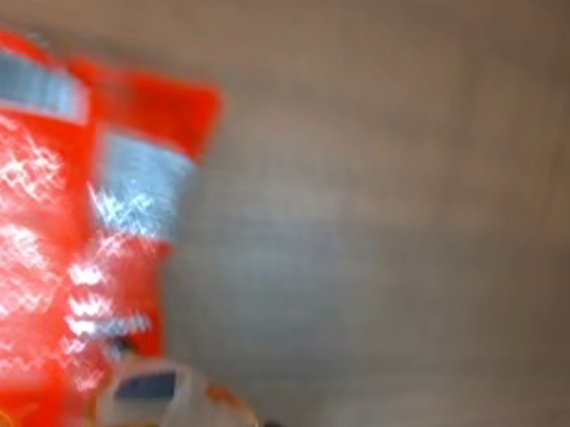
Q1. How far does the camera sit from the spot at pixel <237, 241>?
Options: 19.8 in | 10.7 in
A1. 10.7 in

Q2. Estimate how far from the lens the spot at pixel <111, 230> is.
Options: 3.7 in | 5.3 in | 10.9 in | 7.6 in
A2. 7.6 in

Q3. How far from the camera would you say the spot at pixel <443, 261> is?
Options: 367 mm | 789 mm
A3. 367 mm

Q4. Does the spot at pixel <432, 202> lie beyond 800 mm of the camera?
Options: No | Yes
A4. No

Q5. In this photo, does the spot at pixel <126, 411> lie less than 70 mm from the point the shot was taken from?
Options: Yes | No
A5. No

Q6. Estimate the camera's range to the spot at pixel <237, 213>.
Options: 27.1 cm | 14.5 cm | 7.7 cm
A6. 27.1 cm

